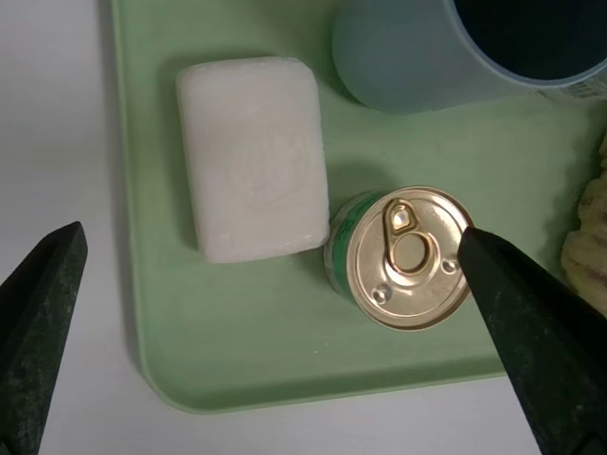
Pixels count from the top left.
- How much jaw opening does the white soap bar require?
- 2.4 inches.
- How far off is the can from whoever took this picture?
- 8.7 inches.
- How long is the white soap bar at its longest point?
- 3.3 inches.
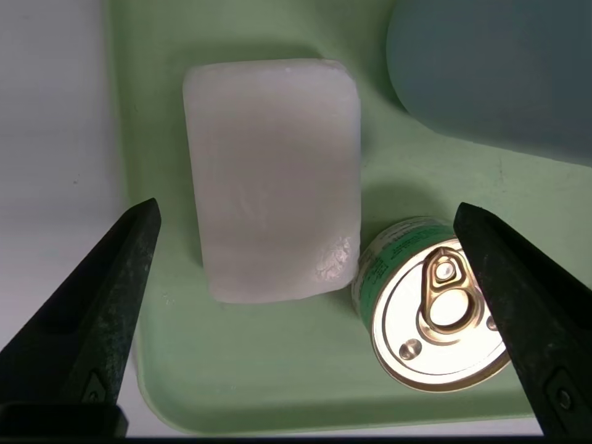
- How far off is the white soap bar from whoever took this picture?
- 5.1 inches.
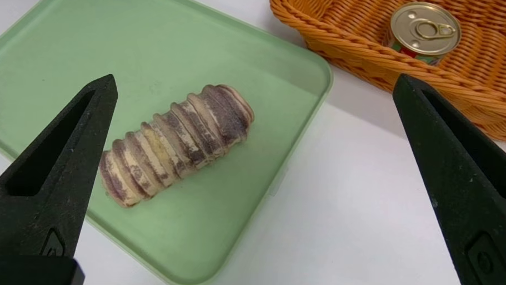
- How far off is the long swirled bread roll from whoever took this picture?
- 12.8 inches.
